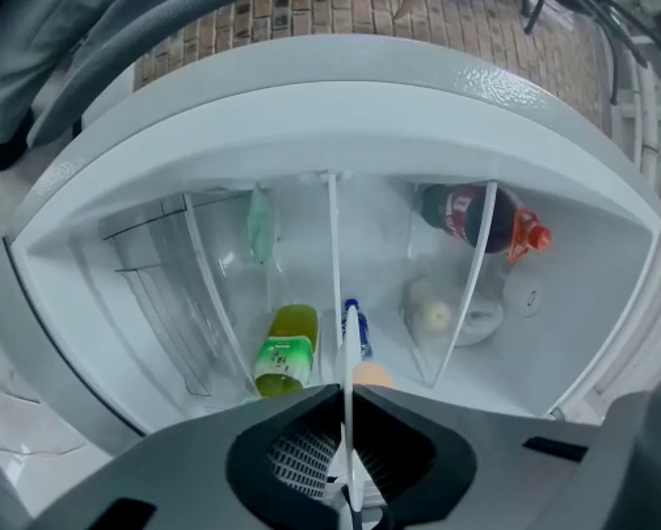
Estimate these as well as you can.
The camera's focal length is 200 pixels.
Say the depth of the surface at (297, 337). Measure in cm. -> 39.3 centimeters
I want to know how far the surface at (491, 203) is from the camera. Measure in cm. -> 20.1 centimeters
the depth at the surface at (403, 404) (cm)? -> 7.1 centimeters
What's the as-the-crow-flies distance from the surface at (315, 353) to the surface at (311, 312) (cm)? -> 10.3 centimeters
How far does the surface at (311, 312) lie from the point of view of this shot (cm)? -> 49.2 centimeters
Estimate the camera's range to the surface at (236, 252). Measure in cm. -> 48.1 centimeters
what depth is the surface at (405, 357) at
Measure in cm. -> 43.2 centimeters
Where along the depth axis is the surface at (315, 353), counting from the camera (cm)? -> 45.9 centimeters
